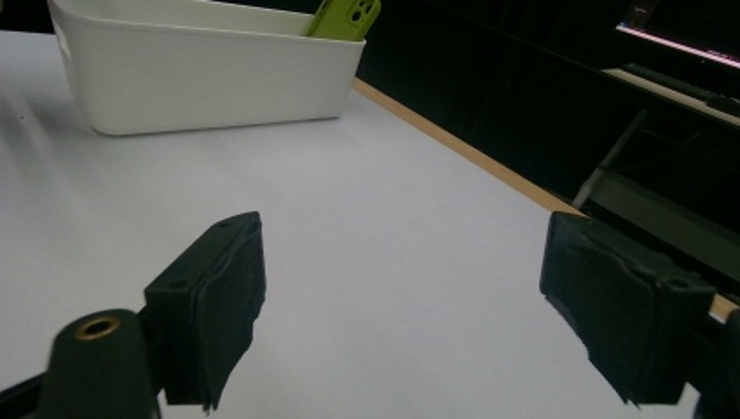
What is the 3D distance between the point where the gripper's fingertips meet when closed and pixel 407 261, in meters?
0.184

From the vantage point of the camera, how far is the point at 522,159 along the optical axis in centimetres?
171.7

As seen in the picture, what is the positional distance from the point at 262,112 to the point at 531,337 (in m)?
0.319

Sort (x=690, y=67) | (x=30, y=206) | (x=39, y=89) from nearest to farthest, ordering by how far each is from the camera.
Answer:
(x=30, y=206) < (x=39, y=89) < (x=690, y=67)

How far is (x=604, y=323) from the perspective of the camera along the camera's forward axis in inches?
2.93

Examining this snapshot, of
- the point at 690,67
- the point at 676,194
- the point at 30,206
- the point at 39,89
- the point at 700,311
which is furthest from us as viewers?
the point at 676,194

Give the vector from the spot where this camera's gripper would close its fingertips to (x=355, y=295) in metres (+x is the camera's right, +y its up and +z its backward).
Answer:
(-0.018, -0.050, -0.136)

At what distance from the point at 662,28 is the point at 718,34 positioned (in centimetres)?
15.1

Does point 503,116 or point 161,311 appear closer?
point 161,311

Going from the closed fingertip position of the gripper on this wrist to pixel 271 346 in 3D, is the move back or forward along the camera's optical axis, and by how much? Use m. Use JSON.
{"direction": "forward", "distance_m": 0.092}

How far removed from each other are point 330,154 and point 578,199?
1518 mm

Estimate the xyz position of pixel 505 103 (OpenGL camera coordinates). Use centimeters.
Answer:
(55.9, 43.3, -155.6)

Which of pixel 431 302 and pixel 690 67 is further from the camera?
pixel 690 67

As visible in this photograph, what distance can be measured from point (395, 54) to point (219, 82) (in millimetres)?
1407

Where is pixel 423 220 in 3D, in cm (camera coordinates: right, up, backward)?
(4.9, -1.0, -34.3)

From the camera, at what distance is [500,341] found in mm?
252

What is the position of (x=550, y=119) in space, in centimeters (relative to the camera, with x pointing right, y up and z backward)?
(76.4, 37.8, -159.2)

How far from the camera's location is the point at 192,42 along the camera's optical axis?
0.302m

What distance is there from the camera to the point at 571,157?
1.616 metres

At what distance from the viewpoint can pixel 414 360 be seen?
0.222 m

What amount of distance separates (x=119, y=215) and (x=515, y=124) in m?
1.659

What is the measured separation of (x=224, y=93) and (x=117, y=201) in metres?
0.142

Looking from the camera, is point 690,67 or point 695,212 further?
point 695,212

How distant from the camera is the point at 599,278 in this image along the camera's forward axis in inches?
2.96

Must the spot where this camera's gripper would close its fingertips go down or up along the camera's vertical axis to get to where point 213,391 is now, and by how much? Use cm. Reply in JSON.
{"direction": "down", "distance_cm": 2.6}

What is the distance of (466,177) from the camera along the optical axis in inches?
17.42

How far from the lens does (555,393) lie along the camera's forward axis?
0.230 meters
